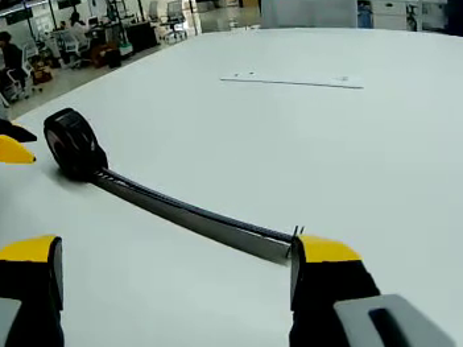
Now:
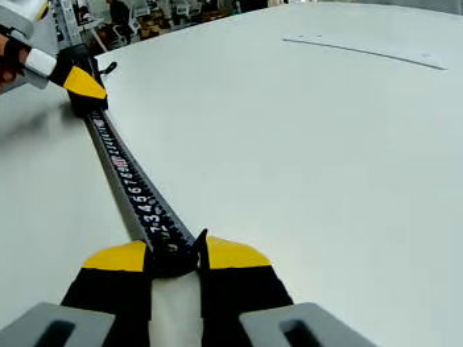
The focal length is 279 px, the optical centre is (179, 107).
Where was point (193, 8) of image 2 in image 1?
[82, 45]
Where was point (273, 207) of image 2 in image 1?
[303, 204]
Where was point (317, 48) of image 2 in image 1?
[253, 84]
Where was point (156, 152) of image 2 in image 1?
[193, 194]
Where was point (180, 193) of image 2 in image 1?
[240, 216]
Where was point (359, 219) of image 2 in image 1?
[351, 194]
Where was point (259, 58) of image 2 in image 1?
[210, 100]
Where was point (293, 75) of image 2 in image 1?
[251, 113]
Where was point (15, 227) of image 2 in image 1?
[120, 293]
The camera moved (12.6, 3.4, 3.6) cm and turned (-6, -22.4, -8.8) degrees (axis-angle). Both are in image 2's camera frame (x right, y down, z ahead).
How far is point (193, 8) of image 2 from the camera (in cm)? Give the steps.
Same point in image 1: (82, 45)
Lens distortion: too large to triangulate
Depth ≈ 511.8 cm
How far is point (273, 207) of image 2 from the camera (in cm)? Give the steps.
Same point in image 1: (303, 204)
Lens distortion: too large to triangulate
Depth ≈ 13.9 cm
